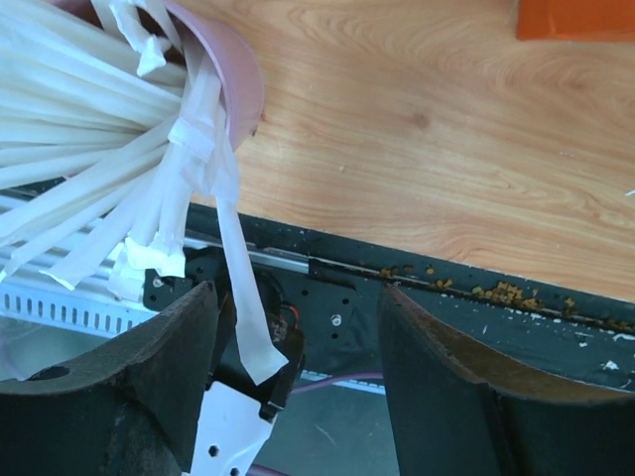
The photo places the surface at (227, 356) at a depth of 0.270 meters.
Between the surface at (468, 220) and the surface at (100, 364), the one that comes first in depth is the surface at (100, 364).
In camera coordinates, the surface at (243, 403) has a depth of 0.265 meters.
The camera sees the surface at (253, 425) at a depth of 0.263 meters.
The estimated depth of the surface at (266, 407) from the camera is 0.271 meters.
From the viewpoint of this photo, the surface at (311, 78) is 0.347 meters away.
